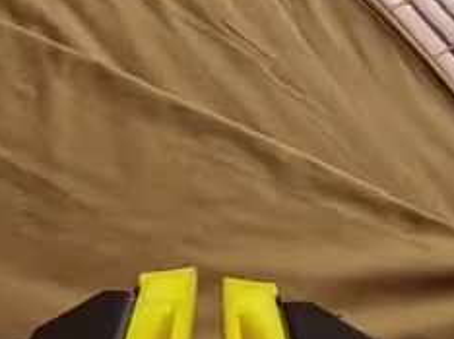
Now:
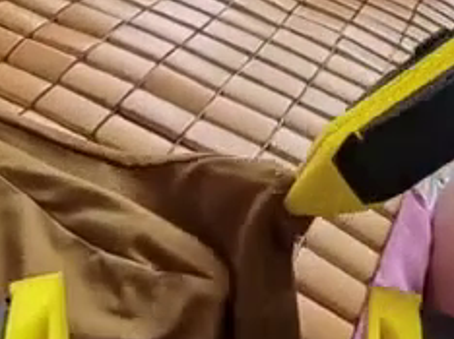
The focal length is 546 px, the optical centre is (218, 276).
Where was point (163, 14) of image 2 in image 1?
out of view
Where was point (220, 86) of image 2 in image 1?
out of view
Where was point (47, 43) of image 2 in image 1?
out of view
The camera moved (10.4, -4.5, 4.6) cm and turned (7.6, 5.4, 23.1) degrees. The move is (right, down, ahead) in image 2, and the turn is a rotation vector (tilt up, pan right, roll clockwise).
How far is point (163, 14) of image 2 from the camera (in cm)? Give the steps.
Match in image 1: out of view, so can't triangulate
Estimated depth ≈ 31.9 cm
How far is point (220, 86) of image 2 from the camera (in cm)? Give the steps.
Match in image 1: out of view, so can't triangulate
Estimated depth ≈ 29.0 cm
